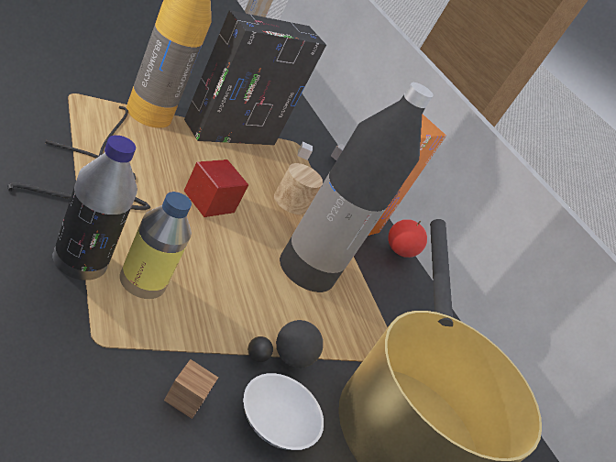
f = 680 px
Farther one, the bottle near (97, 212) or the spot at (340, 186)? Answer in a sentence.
The spot at (340, 186) is the farther one.

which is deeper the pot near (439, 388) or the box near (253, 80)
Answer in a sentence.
The box is deeper.

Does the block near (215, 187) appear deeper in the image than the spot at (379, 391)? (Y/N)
Y

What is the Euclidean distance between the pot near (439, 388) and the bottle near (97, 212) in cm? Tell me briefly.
Estimated: 49.4 centimetres.

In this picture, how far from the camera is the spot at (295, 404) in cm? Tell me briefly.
77.7 centimetres or so.

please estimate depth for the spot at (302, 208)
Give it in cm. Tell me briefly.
Around 107.6 centimetres.

